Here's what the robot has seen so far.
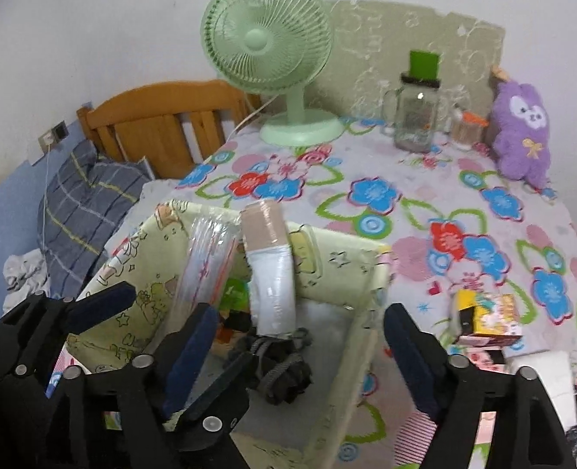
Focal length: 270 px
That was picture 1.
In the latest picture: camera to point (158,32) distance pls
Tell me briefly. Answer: 542 mm from the camera.
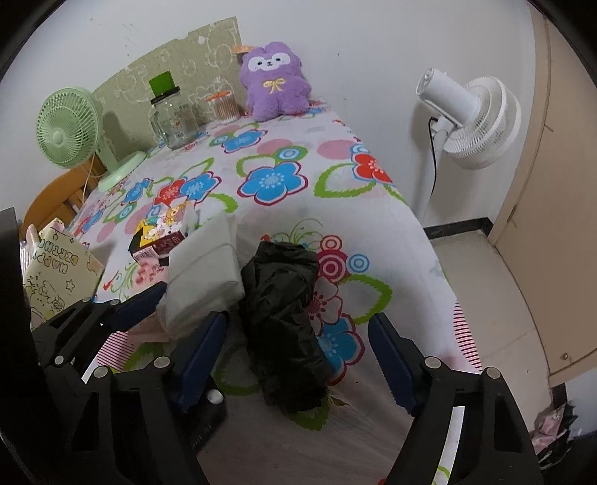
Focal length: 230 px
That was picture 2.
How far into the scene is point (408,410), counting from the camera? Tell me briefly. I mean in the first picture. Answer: It's 163 mm away.
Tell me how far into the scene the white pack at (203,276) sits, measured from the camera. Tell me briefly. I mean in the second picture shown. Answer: The white pack at (203,276) sits about 135 mm away.
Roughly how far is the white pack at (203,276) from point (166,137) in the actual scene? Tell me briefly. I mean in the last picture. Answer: Close to 451 mm.
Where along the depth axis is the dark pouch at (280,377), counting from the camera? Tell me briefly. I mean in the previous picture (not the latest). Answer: Looks like 158 mm.
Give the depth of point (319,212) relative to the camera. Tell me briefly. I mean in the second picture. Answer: It's about 202 mm away.
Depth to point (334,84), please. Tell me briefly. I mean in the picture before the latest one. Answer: Around 530 mm.
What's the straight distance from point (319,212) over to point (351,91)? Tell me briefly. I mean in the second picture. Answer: I get 512 mm.
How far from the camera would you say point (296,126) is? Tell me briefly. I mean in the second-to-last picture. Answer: The depth is 497 mm.
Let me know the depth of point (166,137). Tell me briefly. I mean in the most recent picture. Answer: About 404 mm from the camera.
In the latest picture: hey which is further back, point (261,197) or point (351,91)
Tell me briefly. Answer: Point (351,91) is deeper.
